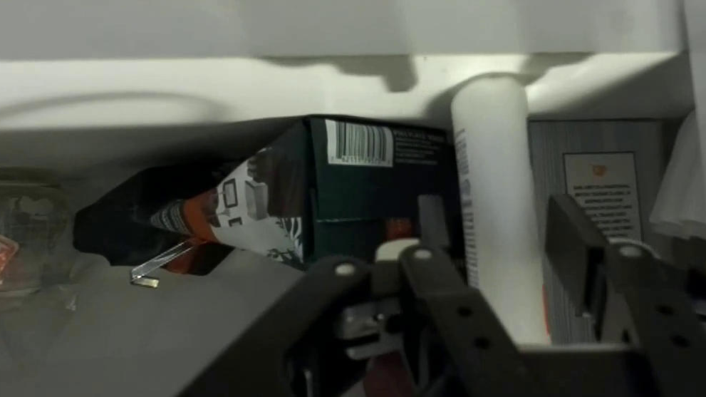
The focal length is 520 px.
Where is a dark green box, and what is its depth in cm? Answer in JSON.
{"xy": [364, 188], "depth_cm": 22.9}
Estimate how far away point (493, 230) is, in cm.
20.0
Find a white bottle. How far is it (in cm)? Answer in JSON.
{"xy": [496, 174], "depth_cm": 19.9}
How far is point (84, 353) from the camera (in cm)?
39.5
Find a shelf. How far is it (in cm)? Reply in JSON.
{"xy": [158, 78], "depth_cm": 15.3}
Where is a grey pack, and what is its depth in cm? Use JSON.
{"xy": [603, 188], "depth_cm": 26.5}
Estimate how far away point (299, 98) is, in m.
0.190
